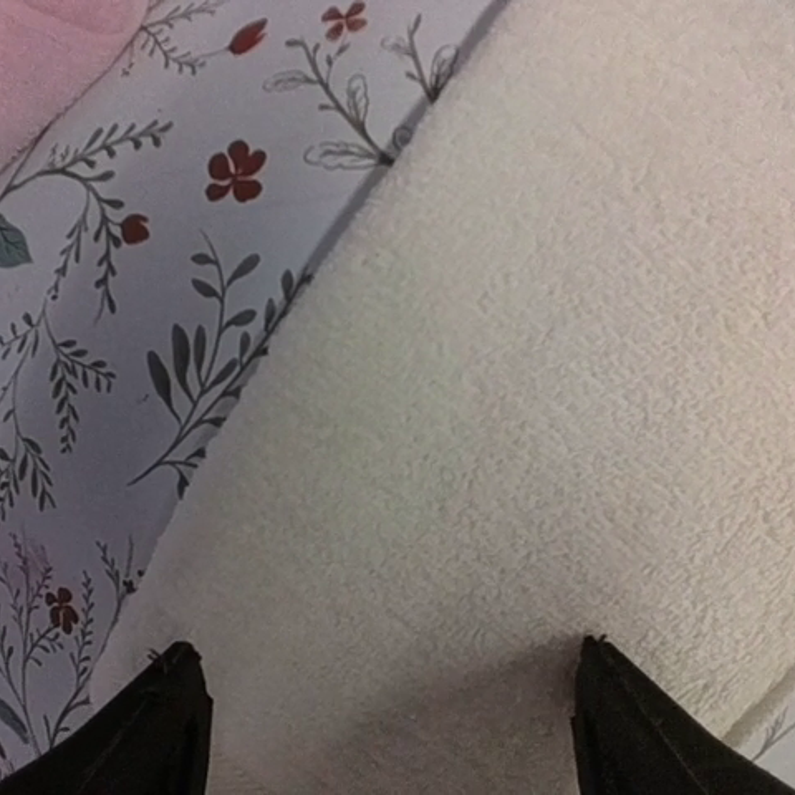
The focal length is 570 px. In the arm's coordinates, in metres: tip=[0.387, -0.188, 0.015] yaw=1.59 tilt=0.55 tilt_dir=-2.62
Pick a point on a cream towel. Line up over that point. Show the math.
Cream towel: pixel (595, 385)
Where the gripper would land: (405, 653)
Gap right in the picture ≈ 0.034 m
Gap up in the picture ≈ 0.053 m
Picture right, in the arm's axes = (cos(yaw), sin(yaw)) = (cos(1.59), sin(1.59)) = (-0.019, 1.000)
Picture up, in the arm's axes = (-sin(yaw), cos(yaw)) = (-1.000, -0.019)
Move = gap right · picture right + gap up · picture up = 0.034 · (-0.019, 1.000) + 0.053 · (-1.000, -0.019) = (-0.054, 0.033) m
Target = tip + move = (0.387, -0.188) + (-0.054, 0.033) = (0.333, -0.155) m
Distance to move = √((-0.054)² + 0.033²) = 0.063 m
Already lined up (within 0.02 m)? 0.063 ≥ 0.02, so no
